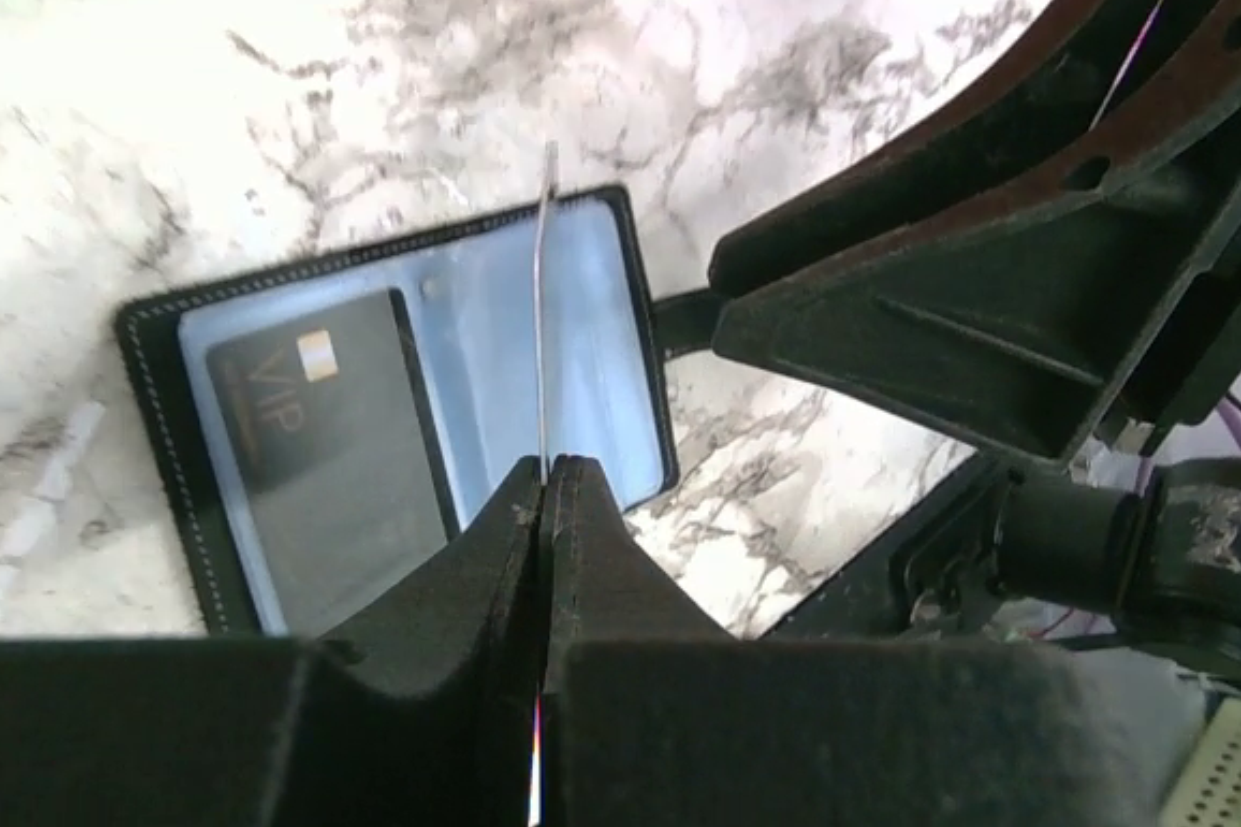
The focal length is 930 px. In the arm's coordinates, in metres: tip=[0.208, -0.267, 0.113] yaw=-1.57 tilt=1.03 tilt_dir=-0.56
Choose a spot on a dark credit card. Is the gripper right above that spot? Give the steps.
Dark credit card: pixel (318, 379)
Spot straight below the gripper: (292, 419)
Offset right in the picture ≈ 0.007 m
Offset up in the picture ≈ 0.009 m
Picture right, in the arm's axes = (cos(yaw), sin(yaw)) = (cos(-1.57), sin(-1.57)) = (0.001, -1.000)
Picture up, in the arm's axes = (-sin(yaw), cos(yaw)) = (1.000, 0.001)
Move = offset right × picture right + offset up × picture up = 0.007 × (0.001, -1.000) + 0.009 × (1.000, 0.001) = (0.009, -0.007) m
Target = tip + move = (0.208, -0.267) + (0.009, -0.007) = (0.217, -0.274) m
Distance to move = √(0.009² + (-0.007)²) = 0.011 m
Lined up (within 0.02 m)? 0.011 < 0.02, so yes
